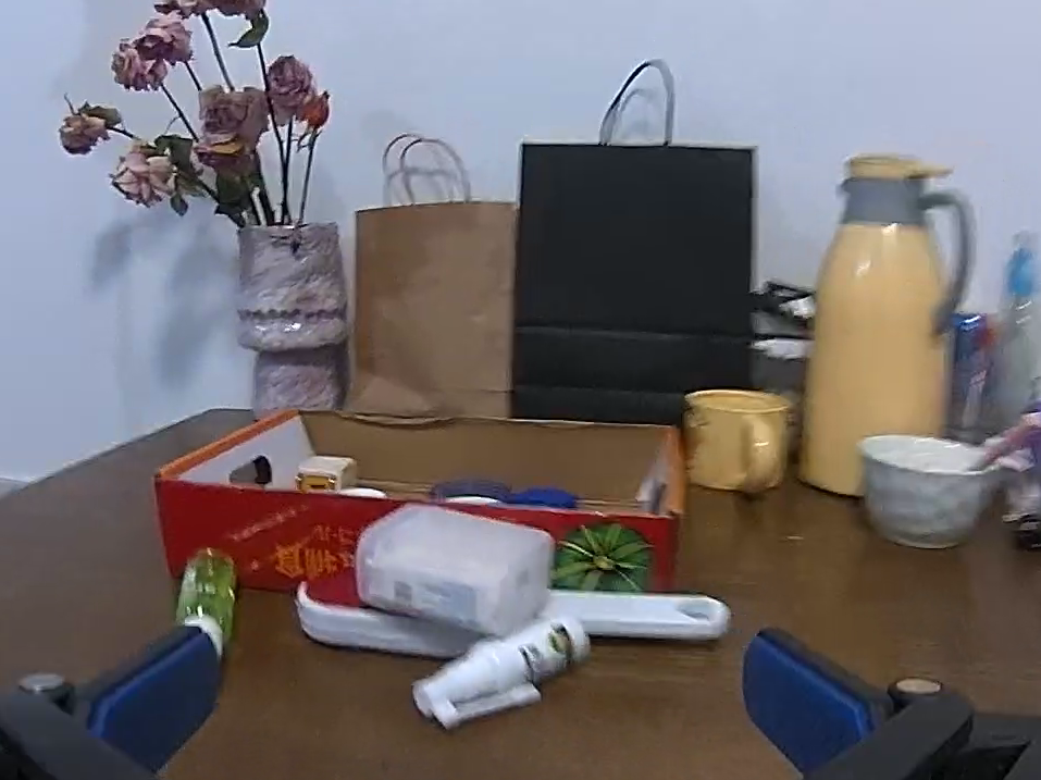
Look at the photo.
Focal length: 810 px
Is `depth(the green bottle @ (205, 584)) - depth(the cream thermos @ (877, 343))` negative or positive?
Negative
Which image direction, left or right, takes a centred tool away from the red cardboard box @ (263, 522)?
Right
Which direction, right or left, must x grow across the image so that the green bottle @ (205, 584) gets a smaller x than the yellow mug @ (738, 437)?
Right
Using a heat-style depth colormap where near is light and far is dark, would the green bottle @ (205, 584) or the cream thermos @ (877, 343) be the lighter patch? Answer the green bottle @ (205, 584) or the cream thermos @ (877, 343).
The green bottle
Suppose a robot labels objects in order along a horizontal pass, and the yellow mug @ (738, 437) gets a later label than the green bottle @ (205, 584). Did it start at the left or right?
Left
After spinning the image half a turn, is the red cardboard box @ (263, 522) on the left-hand side?
No
